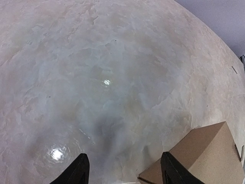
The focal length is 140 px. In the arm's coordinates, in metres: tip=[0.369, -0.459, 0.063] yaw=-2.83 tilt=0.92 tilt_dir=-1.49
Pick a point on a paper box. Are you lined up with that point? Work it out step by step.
Paper box: pixel (206, 153)
Where the gripper would land if lowered straight down: (111, 156)
Gap right in the picture ≈ 0.081 m
Gap up in the picture ≈ -0.005 m, ignoring height (the point only appears above the landing spot because of the viewpoint)
Picture right, in the arm's axes = (cos(yaw), sin(yaw)) = (cos(-2.83), sin(-2.83)) = (-0.952, -0.307)
Picture up, in the arm's axes = (-sin(yaw), cos(yaw)) = (0.307, -0.952)
Move = gap right × picture right + gap up × picture up = 0.081 × (-0.952, -0.307) + (-0.005) × (0.307, -0.952) = (-0.079, -0.020) m
Goal = tip + move = (0.369, -0.459) + (-0.079, -0.020) = (0.290, -0.479) m
Length of the move = √((-0.079)² + (-0.020)²) = 0.081 m
Lined up (within 0.02 m)? 0.081 ≥ 0.02, so no
